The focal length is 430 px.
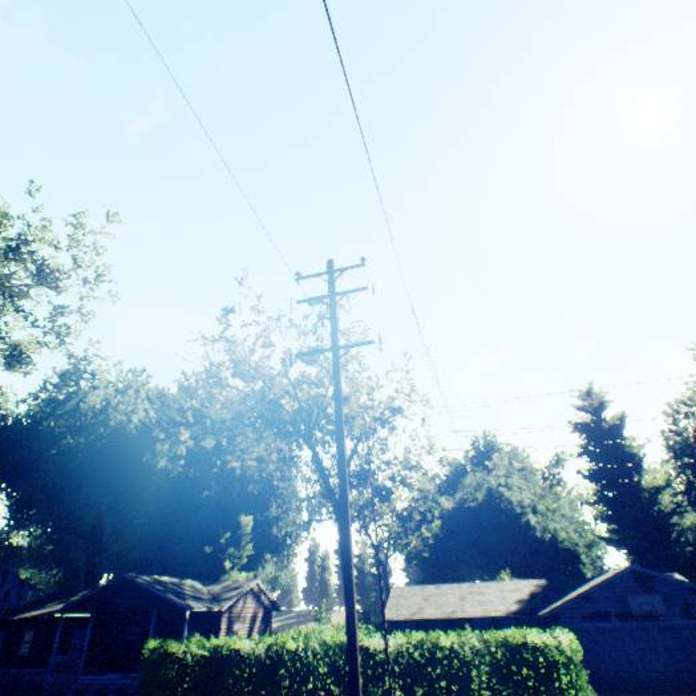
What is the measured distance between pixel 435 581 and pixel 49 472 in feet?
181

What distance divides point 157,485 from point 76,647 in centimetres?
1600

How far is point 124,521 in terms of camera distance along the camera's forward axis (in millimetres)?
56158

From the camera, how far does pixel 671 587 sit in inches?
1054

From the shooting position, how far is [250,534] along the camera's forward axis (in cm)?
6315

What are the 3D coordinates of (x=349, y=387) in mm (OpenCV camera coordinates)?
(-53, 2852, 32555)

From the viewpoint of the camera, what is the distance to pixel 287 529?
69119 mm

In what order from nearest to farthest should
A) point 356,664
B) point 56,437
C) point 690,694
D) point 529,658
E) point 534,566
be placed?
point 356,664, point 529,658, point 690,694, point 56,437, point 534,566

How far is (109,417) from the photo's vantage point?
2122 inches

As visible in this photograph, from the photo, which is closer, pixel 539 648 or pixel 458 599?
pixel 539 648

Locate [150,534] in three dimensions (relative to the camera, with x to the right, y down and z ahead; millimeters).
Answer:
(-25885, 23995, 55220)

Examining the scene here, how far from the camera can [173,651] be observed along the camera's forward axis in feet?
71.3

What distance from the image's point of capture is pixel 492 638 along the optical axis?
19.3m

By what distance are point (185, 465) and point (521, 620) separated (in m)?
41.4

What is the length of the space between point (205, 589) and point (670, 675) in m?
31.5

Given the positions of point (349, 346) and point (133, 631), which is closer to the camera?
point (349, 346)

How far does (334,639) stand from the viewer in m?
20.4

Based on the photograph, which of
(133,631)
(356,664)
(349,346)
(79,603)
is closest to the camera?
(356,664)

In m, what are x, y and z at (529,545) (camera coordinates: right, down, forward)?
(23.03, 25.24, 58.82)

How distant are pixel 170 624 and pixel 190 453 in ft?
76.1

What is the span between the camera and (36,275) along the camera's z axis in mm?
17492

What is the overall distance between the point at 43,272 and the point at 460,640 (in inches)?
965

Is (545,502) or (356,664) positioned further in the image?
(545,502)
